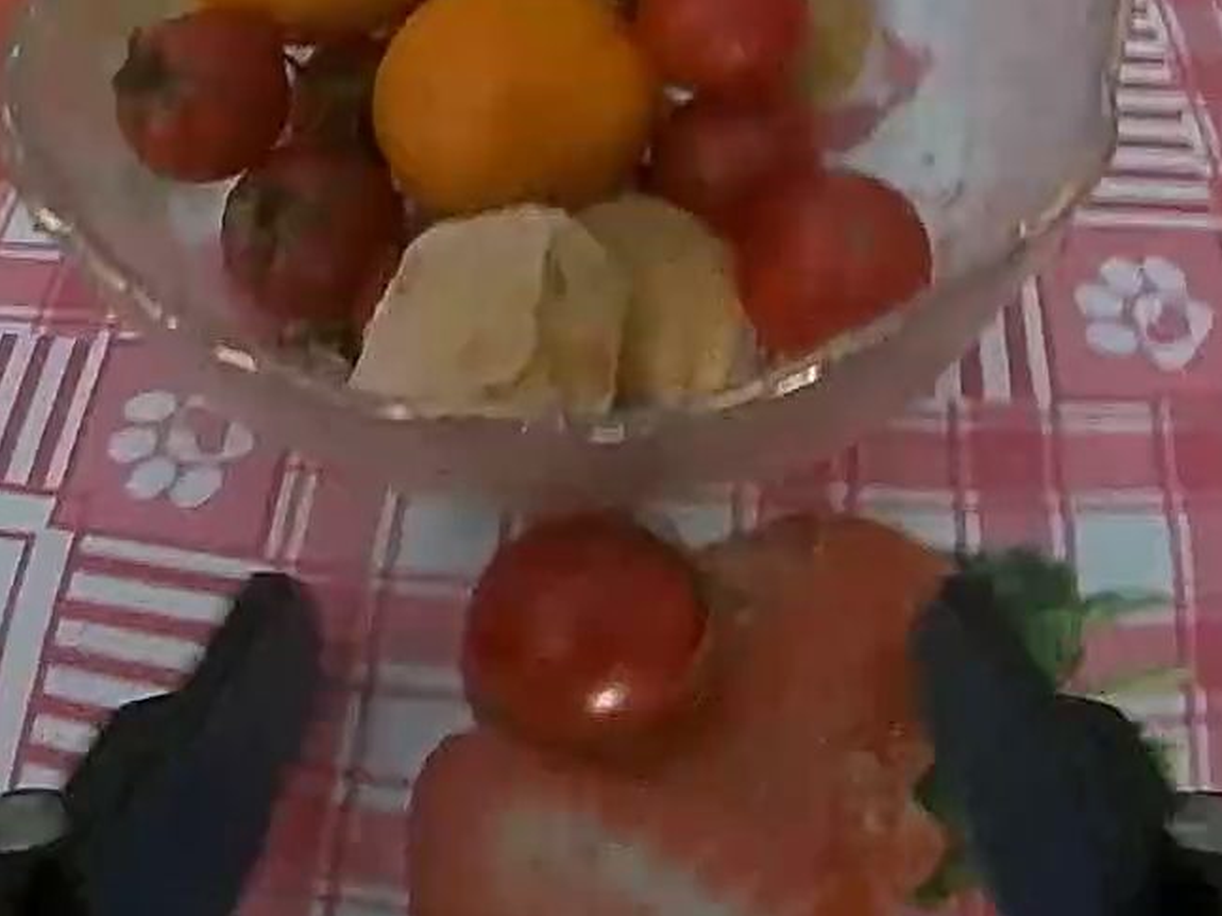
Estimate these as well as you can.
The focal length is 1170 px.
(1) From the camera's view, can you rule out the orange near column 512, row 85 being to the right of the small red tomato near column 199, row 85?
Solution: no
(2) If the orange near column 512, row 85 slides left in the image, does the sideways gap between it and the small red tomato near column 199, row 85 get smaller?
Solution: yes
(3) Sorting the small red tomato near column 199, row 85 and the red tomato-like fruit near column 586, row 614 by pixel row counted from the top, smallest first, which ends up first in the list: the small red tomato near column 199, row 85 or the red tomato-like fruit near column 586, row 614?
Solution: the small red tomato
